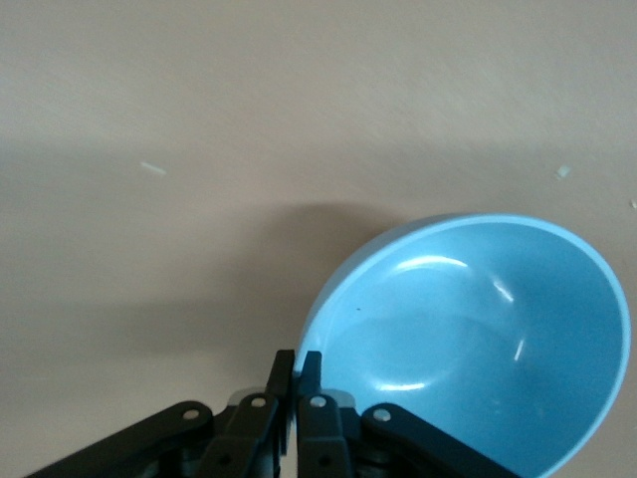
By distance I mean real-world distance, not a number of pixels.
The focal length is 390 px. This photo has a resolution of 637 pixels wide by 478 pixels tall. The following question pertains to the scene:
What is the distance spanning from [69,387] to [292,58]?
0.712ft

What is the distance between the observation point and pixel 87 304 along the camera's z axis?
0.675ft

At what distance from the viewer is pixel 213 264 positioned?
210 millimetres

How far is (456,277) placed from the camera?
185 mm

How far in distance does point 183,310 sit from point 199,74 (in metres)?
0.124

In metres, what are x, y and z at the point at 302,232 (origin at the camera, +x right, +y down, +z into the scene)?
(-0.011, -0.006, 0.213)

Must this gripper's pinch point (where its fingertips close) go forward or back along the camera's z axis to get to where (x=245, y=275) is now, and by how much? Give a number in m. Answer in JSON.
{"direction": "forward", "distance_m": 0.050}

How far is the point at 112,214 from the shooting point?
0.196 meters

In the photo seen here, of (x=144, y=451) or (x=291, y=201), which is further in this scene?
(x=291, y=201)

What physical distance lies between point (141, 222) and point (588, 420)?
0.225m

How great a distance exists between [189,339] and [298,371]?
0.103 meters

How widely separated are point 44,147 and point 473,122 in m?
0.220

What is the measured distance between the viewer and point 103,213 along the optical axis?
0.640ft

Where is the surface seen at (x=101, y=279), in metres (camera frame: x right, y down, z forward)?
(-0.117, 0.019, 0.203)

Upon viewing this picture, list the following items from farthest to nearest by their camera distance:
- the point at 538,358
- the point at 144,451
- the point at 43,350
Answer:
the point at 43,350 > the point at 538,358 > the point at 144,451

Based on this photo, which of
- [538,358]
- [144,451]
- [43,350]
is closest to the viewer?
[144,451]

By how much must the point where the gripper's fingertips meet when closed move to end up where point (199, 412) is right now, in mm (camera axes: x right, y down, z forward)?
(-25, -13, -52)

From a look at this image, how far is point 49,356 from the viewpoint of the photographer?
0.688 ft

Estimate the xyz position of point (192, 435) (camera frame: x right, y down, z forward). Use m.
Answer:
(-0.035, 0.053, 0.105)

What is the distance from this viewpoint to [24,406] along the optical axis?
0.705ft

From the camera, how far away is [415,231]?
13.9 centimetres

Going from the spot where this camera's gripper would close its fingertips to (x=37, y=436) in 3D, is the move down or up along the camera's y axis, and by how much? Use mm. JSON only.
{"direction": "down", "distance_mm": 49}

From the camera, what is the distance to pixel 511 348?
187 mm

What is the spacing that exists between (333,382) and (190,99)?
15.3cm

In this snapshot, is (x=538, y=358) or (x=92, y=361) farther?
(x=92, y=361)

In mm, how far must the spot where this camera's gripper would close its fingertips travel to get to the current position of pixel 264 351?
68

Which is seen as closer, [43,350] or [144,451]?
[144,451]
